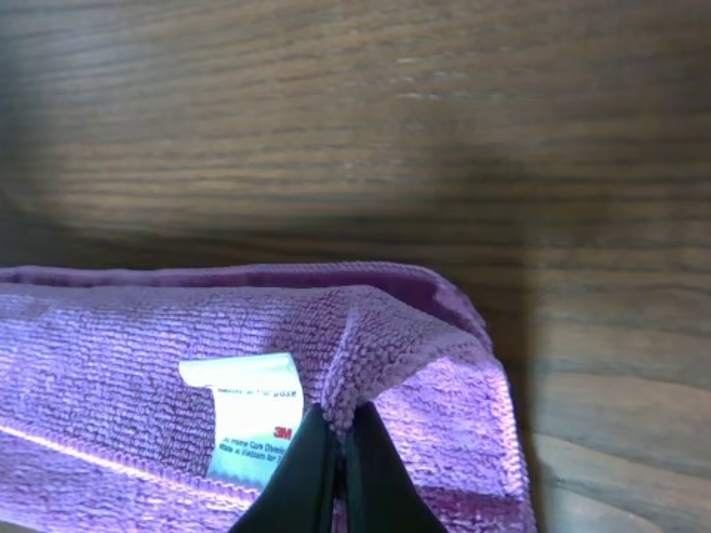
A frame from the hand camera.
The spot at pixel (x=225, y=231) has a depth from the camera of 19.4 centimetres.
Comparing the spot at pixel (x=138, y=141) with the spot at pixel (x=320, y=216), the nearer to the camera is the spot at pixel (x=320, y=216).
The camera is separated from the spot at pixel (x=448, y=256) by 16.2 centimetres.
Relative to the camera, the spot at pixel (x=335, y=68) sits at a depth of 17.5 centimetres.
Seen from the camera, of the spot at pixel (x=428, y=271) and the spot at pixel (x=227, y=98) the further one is the spot at pixel (x=227, y=98).
